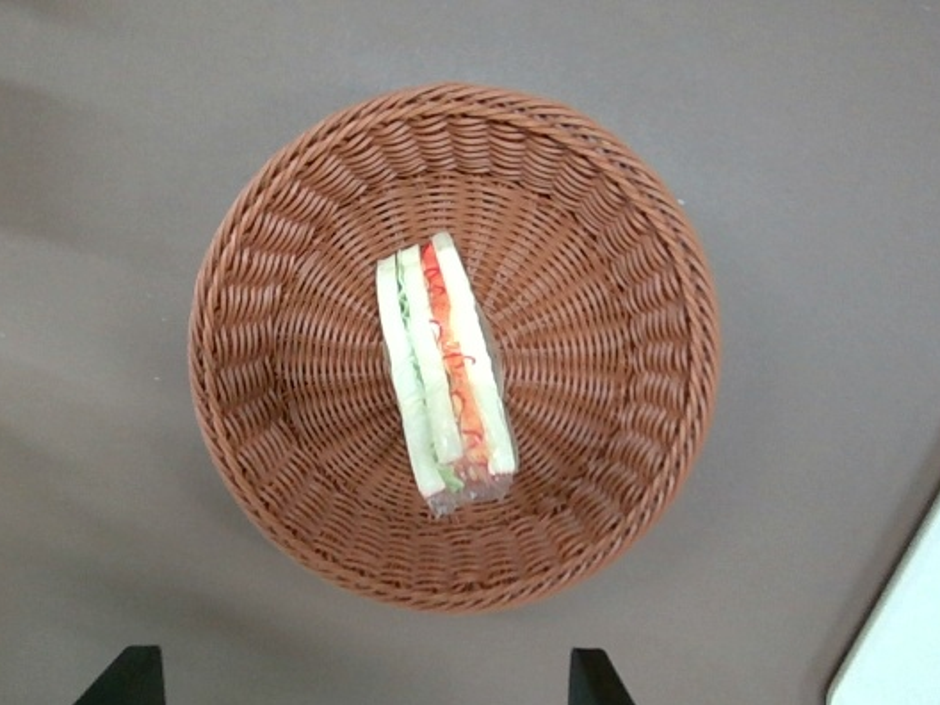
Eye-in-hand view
Determine if the sandwich sits right or left of the basket near [276, 465] in the picture.
right
Based on the image, is the basket near [276, 465] less than 200 millimeters across? Reply YES or NO.
NO
